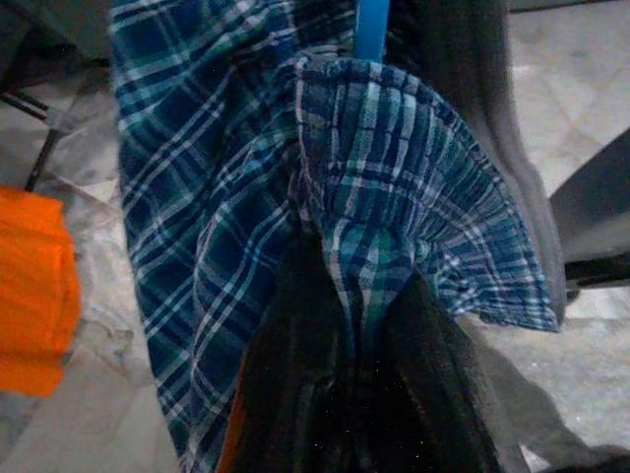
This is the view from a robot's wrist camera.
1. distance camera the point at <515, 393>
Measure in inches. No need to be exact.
25
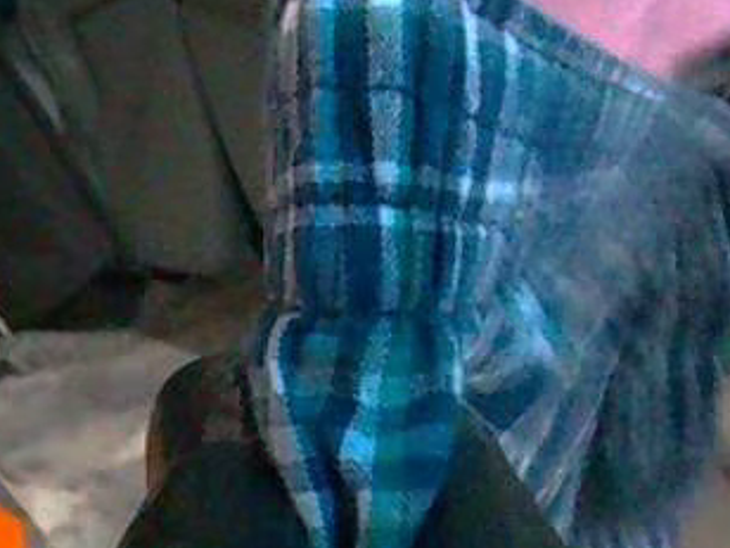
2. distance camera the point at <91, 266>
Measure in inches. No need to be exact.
30
